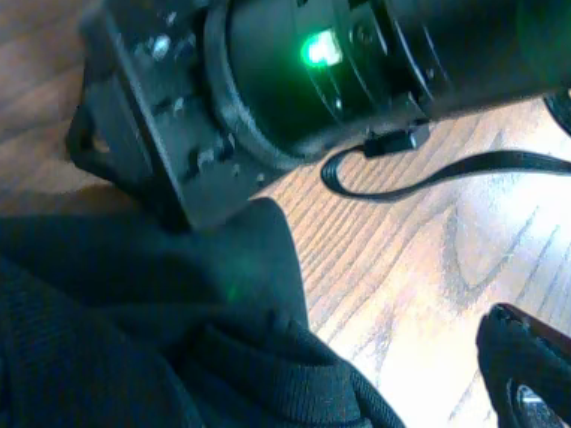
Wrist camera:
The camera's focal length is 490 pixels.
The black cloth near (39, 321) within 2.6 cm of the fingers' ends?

nope

